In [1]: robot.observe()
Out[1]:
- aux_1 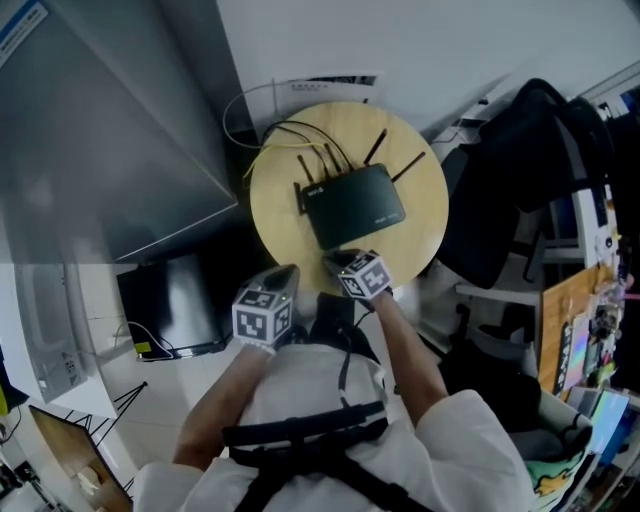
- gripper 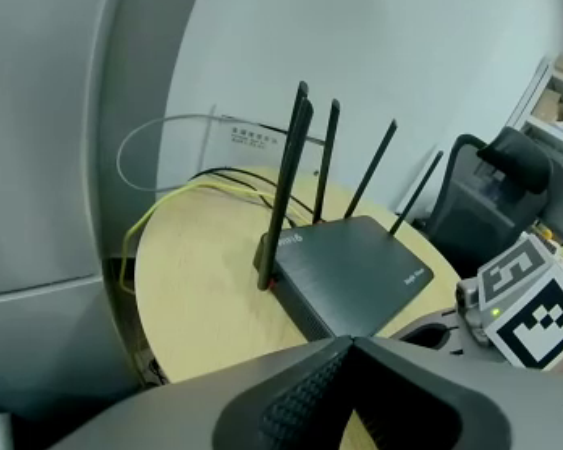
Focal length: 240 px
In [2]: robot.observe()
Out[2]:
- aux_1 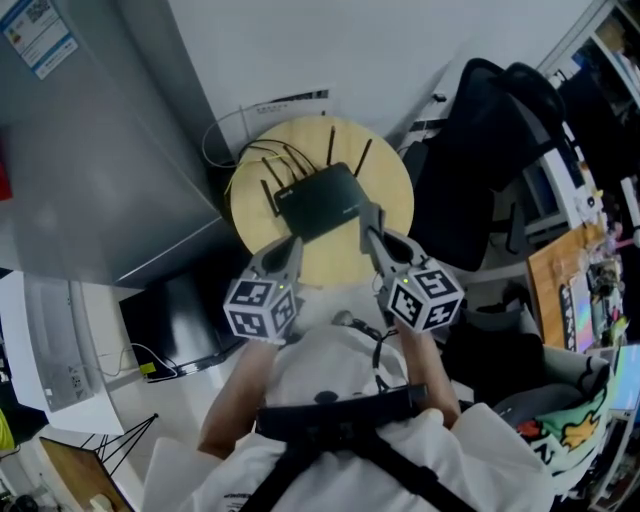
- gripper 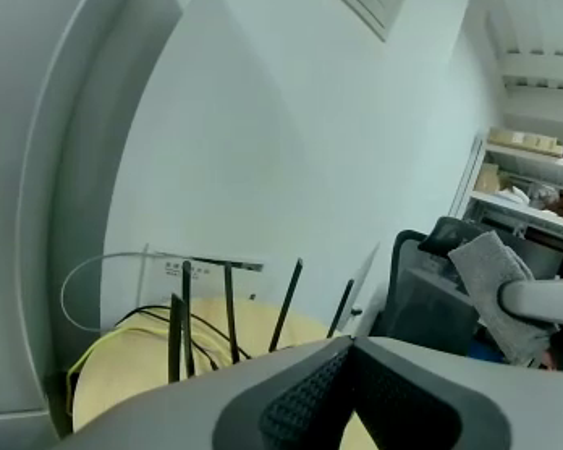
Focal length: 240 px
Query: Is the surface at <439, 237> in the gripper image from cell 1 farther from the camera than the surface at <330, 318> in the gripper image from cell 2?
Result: No.
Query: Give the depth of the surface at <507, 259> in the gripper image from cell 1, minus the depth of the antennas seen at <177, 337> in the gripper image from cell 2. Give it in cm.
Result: -10.9 cm.
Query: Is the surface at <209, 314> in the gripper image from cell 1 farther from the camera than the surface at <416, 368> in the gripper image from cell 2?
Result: Yes.
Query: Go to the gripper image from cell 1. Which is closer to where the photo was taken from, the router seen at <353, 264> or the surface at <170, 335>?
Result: The surface at <170, 335>.
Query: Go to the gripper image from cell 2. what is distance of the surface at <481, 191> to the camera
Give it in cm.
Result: Around 152.3 cm.
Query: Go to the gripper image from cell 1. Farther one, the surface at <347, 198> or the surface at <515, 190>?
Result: The surface at <515, 190>.
